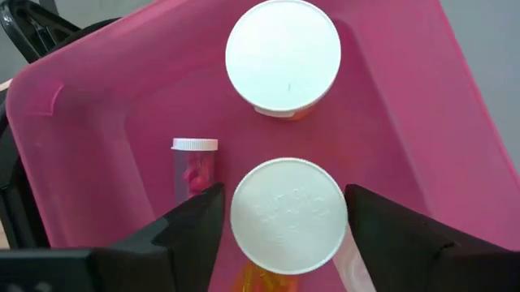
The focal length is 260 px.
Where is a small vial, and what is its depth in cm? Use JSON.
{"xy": [193, 165], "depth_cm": 16.1}
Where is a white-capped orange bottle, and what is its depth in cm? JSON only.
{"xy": [289, 215], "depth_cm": 9.5}
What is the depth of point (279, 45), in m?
0.102
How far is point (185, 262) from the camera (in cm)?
6.6
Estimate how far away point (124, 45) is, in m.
0.129
